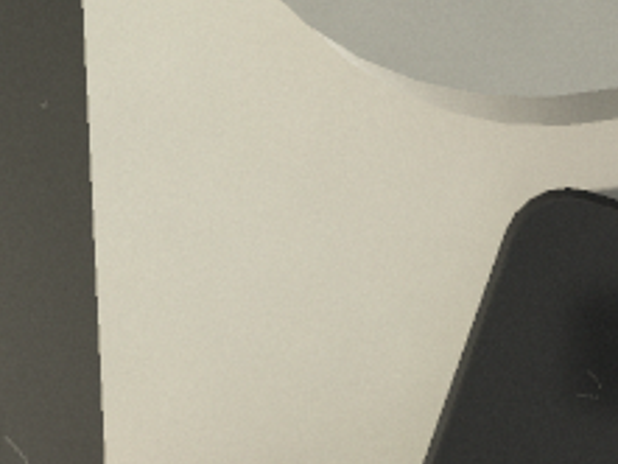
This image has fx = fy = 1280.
| true distance the spot at pixel 258,361 to the spot at pixel 440,454 (cm) | 3.5 |
| real distance the spot at pixel 566,107 to the spot at pixel 538,375 (cm) | 3.9 |
| camera-to-spot at pixel 566,107 distance (cm) | 18.2 |
| distance from camera to the spot at pixel 440,454 (cm) | 18.9 |
